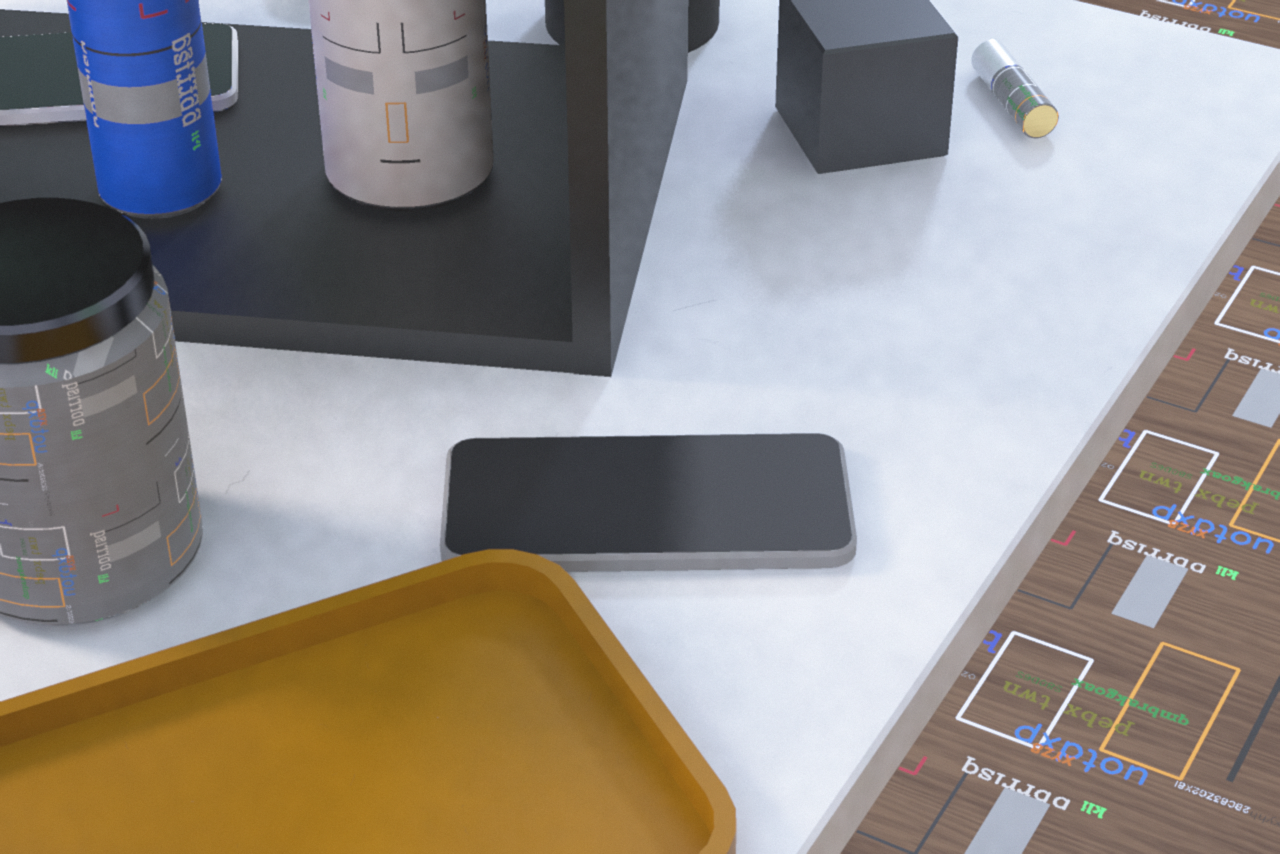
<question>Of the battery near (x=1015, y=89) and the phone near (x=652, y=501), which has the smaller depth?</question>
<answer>The phone</answer>
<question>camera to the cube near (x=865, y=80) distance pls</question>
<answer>40.8 inches</answer>
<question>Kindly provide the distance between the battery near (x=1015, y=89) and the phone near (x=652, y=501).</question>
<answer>13.4 inches</answer>
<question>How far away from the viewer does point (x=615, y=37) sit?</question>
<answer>34.2 inches</answer>
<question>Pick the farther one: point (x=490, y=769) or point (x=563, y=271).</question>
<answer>Point (x=563, y=271)</answer>
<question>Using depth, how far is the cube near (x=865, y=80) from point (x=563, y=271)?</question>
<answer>6.8 inches</answer>
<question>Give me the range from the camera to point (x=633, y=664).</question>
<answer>30.7 inches</answer>
